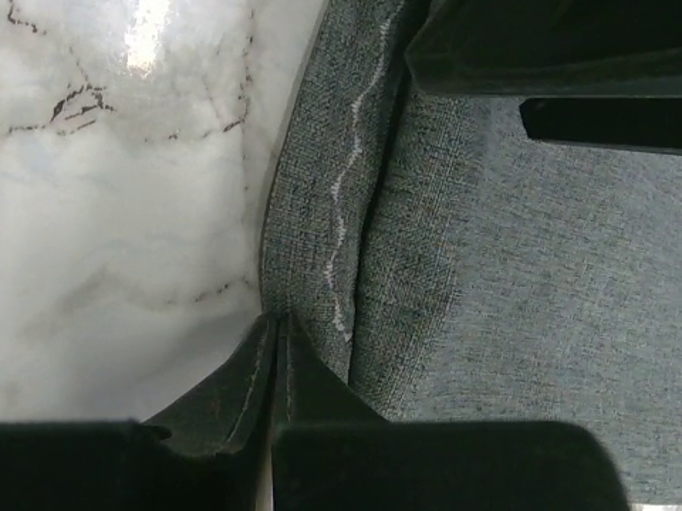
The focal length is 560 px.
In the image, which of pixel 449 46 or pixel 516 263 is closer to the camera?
pixel 449 46

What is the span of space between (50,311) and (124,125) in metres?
0.047

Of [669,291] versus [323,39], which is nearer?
[323,39]

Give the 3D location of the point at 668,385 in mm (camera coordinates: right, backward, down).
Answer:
(133, -234, 53)

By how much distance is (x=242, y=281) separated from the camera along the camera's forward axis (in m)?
0.148

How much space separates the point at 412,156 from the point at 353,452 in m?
0.124

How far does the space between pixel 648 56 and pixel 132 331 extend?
0.120 metres

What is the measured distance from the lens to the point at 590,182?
198 mm

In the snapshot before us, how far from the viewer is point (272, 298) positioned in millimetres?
149

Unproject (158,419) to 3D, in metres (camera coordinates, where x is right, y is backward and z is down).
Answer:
(-0.027, -0.079, 0.024)

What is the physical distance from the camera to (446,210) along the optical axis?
0.491 feet

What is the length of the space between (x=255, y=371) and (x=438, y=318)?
0.064 meters

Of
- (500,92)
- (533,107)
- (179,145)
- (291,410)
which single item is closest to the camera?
(291,410)

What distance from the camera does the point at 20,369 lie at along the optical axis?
12.5cm

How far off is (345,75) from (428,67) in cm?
3.3

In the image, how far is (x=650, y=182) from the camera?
0.702 ft

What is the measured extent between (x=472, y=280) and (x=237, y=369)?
101 mm

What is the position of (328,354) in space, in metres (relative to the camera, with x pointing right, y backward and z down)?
(-0.003, -0.149, 0.026)

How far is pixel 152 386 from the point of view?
142mm

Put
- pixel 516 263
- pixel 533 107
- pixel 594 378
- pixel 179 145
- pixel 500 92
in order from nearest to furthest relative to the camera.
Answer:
pixel 500 92, pixel 179 145, pixel 533 107, pixel 516 263, pixel 594 378

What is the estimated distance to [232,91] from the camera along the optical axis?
13.6 cm

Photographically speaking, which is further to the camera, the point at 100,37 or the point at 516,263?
the point at 516,263

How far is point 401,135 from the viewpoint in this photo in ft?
0.501
